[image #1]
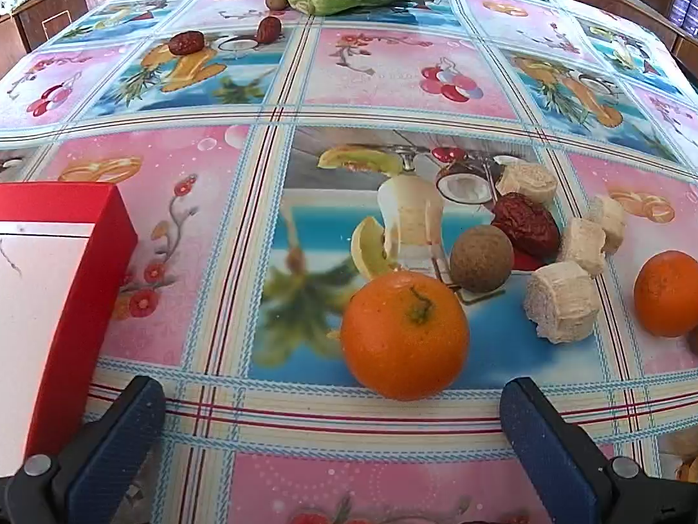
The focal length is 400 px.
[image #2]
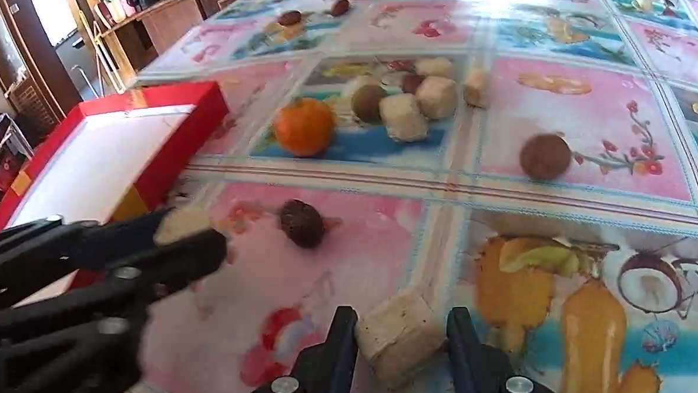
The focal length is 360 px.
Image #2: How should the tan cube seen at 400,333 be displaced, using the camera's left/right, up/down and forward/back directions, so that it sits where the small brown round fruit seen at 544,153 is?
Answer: 6.7 cm to the right / 6.5 cm up / 5.6 cm forward
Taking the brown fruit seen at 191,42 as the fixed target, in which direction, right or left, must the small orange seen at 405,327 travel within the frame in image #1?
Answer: left
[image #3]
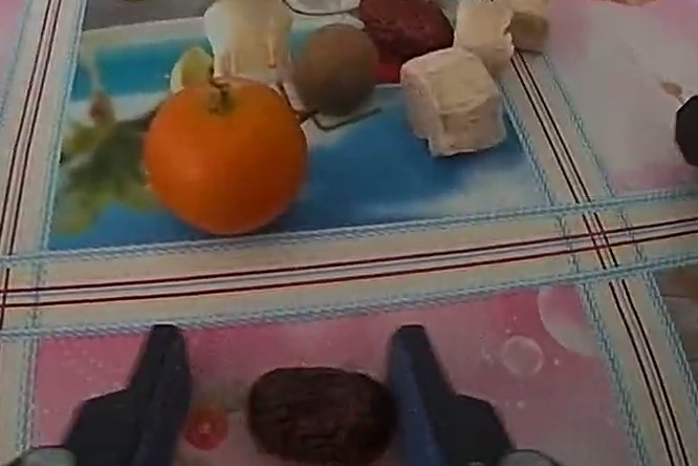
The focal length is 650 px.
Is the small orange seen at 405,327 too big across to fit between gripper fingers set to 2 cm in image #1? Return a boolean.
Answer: true
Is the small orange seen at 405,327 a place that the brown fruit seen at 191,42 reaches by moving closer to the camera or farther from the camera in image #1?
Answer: closer
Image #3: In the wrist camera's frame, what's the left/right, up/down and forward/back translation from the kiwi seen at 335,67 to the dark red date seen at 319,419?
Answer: 0.7 cm to the left / 7.1 cm down / 5.2 cm back
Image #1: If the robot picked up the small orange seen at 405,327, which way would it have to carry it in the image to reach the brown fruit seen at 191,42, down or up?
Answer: up
